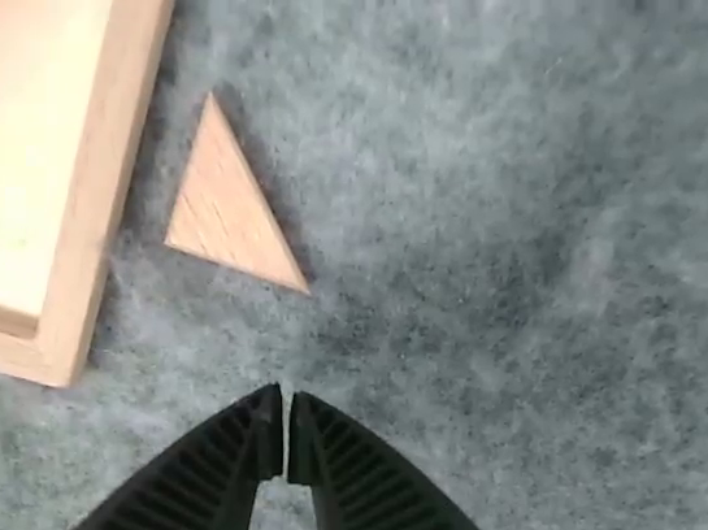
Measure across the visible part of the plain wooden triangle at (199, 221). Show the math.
Real size ~ 2.4 cm
Edge pixels: (165, 239), (261, 191)
Size in the image = sqrt((261 - 165)**2 + (239 - 191)**2) = 107 px
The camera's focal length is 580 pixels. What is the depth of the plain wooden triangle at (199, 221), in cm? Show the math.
Depth = focal length * real size / size in the image = 580 * 2.4 / 107 = 13.0 cm
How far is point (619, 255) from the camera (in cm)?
14.0
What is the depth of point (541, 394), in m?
0.14
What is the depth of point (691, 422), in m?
0.15
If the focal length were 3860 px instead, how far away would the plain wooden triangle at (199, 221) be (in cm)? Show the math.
Depth = focal length * real size / size in the image = 3860 * 2.4 / 107 = 86.6 cm
